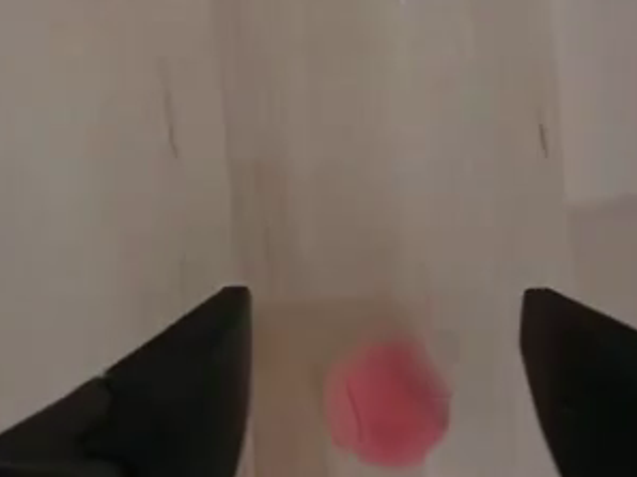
Question: How wide is the pink-red fruit, so I know how far to open the claw in mm? Return JSON.
Answer: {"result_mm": 32}

